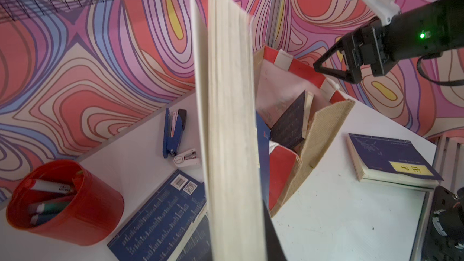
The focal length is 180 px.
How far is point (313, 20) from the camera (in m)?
0.725
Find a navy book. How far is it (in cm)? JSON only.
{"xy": [144, 242], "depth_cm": 35.2}
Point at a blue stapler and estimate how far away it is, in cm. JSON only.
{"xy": [175, 118], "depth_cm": 56.4}
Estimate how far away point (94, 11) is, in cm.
39.3
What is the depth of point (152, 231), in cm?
36.6
